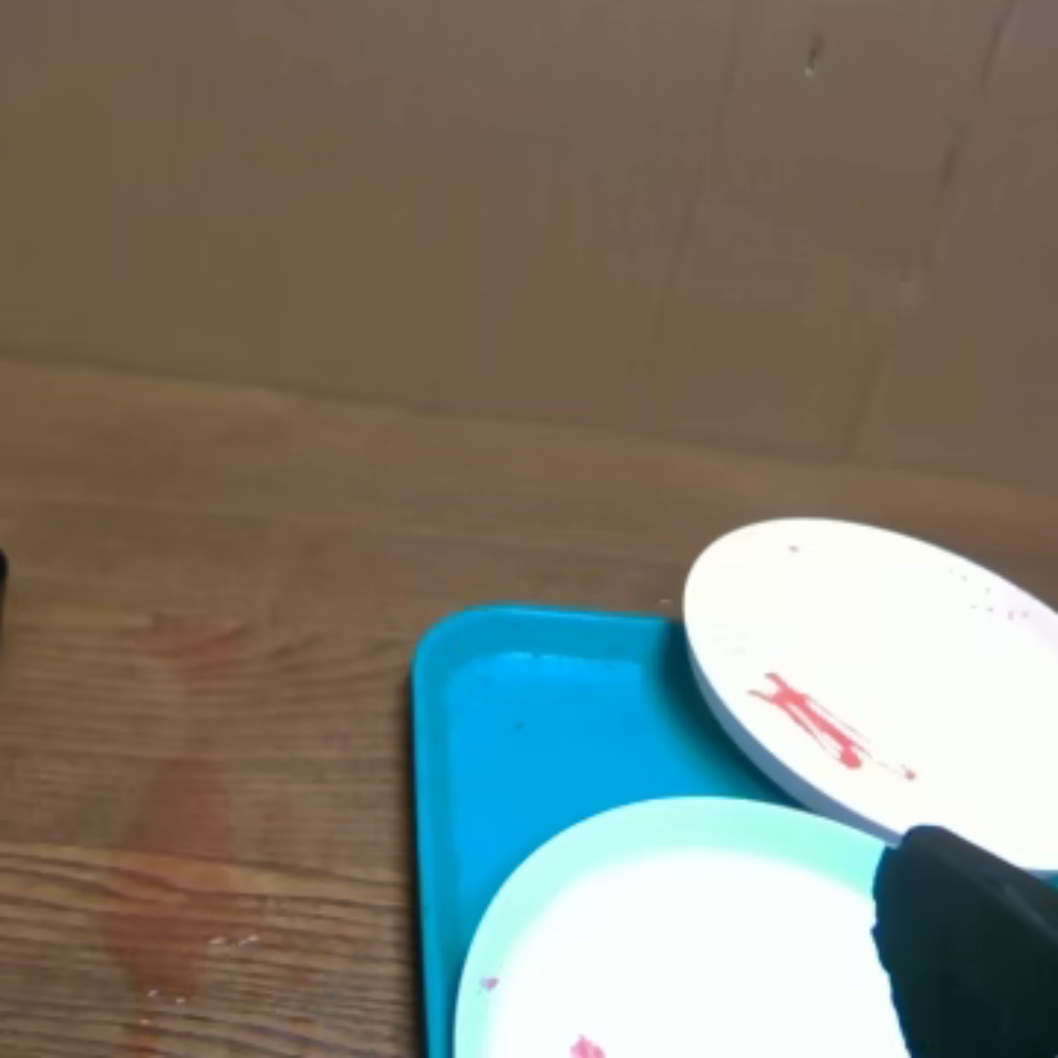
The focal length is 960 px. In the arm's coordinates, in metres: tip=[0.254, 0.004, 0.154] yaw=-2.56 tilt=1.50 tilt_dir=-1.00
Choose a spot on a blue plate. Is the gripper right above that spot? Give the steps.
Blue plate: pixel (683, 941)
Going straight down, the gripper lands: below the image
Gap right in the image ≈ 0.104 m
Gap up in the image ≈ 0.120 m
Image right, in the arm's axes = (cos(yaw), sin(yaw)) = (cos(-2.56), sin(-2.56)) = (-0.836, -0.549)
Image up, in the arm's axes = (-sin(yaw), cos(yaw)) = (0.549, -0.836)
Move = gap right · image right + gap up · image up = 0.104 · (-0.836, -0.549) + 0.120 · (0.549, -0.836) = (-0.021, -0.157) m
Target = tip + move = (0.254, 0.004) + (-0.021, -0.157) = (0.233, -0.153) m
Length of the move = √((-0.021)² + (-0.157)²) = 0.158 m
Lined up (within 0.02 m)? 0.158 ≥ 0.02, so no
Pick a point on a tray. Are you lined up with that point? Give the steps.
Tray: pixel (539, 706)
Going straight down, the gripper lands: below the image
Gap right in the image ≈ 0.070 m
Gap up in the image ≈ 0.221 m
Image right, in the arm's axes = (cos(yaw), sin(yaw)) = (cos(-2.56), sin(-2.56)) = (-0.836, -0.549)
Image up, in the arm's axes = (-sin(yaw), cos(yaw)) = (0.549, -0.836)
Move = gap right · image right + gap up · image up = 0.070 · (-0.836, -0.549) + 0.221 · (0.549, -0.836) = (0.063, -0.223) m
Target = tip + move = (0.254, 0.004) + (0.063, -0.223) = (0.317, -0.219) m
Length of the move = √(0.063² + (-0.223)²) = 0.232 m
Lined up (within 0.02 m)? 0.232 ≥ 0.02, so no
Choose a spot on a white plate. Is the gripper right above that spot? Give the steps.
White plate: pixel (936, 692)
Going straight down, the gripper lands: below the image
Gap right in the image ≈ 0.243 m
Gap up in the image ≈ 0.252 m
Image right, in the arm's axes = (cos(yaw), sin(yaw)) = (cos(-2.56), sin(-2.56)) = (-0.836, -0.549)
Image up, in the arm's axes = (-sin(yaw), cos(yaw)) = (0.549, -0.836)
Move = gap right · image right + gap up · image up = 0.243 · (-0.836, -0.549) + 0.252 · (0.549, -0.836) = (-0.065, -0.344) m
Target = tip + move = (0.254, 0.004) + (-0.065, -0.344) = (0.189, -0.340) m
Length of the move = √((-0.065)² + (-0.344)²) = 0.350 m
Lined up (within 0.02 m)? 0.350 ≥ 0.02, so no
